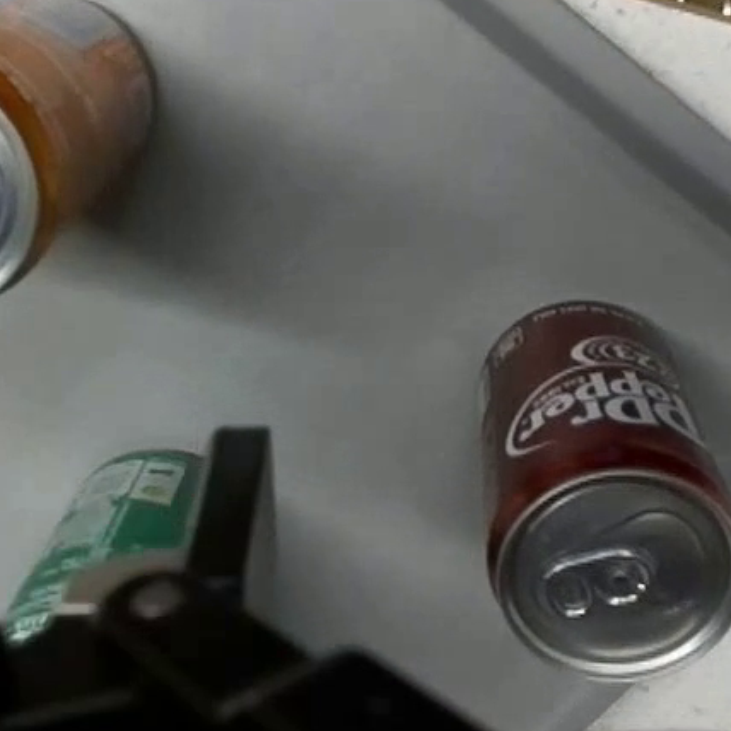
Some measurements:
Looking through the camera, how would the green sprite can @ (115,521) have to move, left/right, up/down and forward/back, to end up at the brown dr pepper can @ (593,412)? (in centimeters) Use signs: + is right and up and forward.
+12, +3, -5
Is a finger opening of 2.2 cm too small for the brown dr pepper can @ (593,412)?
yep
